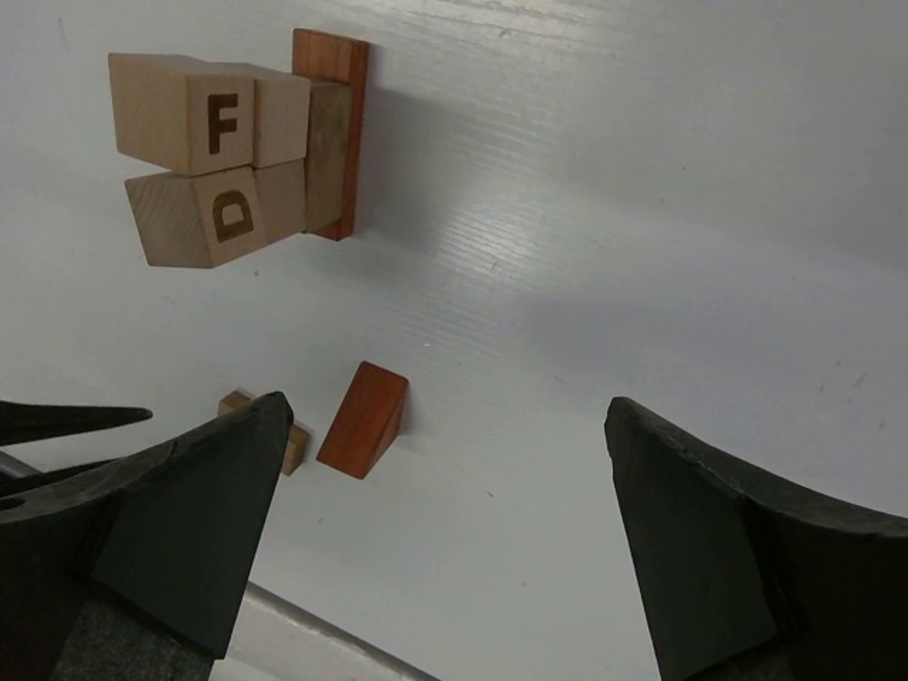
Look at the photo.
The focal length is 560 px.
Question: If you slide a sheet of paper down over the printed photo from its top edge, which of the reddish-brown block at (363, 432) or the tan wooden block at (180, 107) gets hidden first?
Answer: the tan wooden block

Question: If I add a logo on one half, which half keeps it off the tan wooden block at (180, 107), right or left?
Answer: right

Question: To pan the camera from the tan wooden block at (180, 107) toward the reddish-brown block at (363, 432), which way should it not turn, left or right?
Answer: left

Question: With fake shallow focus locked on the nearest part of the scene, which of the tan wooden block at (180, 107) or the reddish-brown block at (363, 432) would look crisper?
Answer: the tan wooden block

